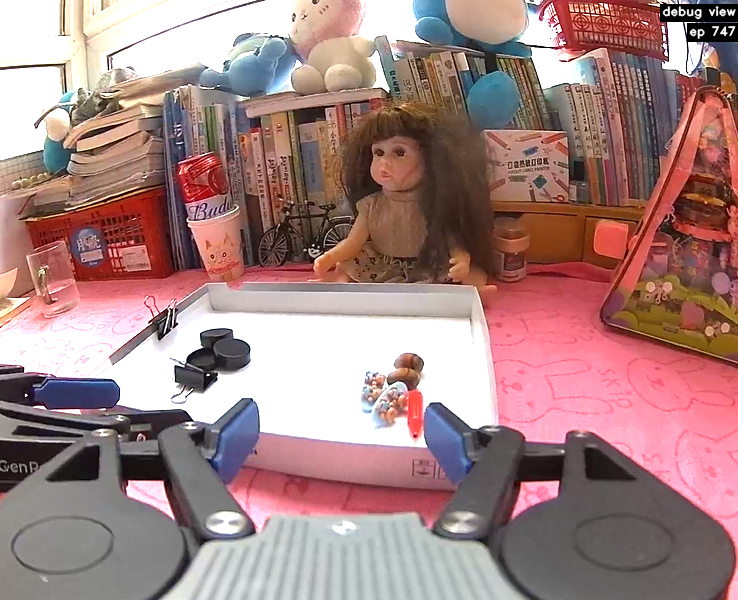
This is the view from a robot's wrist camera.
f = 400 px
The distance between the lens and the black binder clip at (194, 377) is 0.297 meters.
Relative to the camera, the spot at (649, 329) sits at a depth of 0.327 meters.
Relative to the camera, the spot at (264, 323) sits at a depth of 0.409 meters.
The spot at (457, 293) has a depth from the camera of 0.395 meters.
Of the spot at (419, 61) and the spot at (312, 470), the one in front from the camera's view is the spot at (312, 470).
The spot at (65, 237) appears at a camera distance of 0.615 meters.
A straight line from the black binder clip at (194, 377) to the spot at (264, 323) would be 0.122 meters long.
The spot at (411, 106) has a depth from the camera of 0.408 meters.
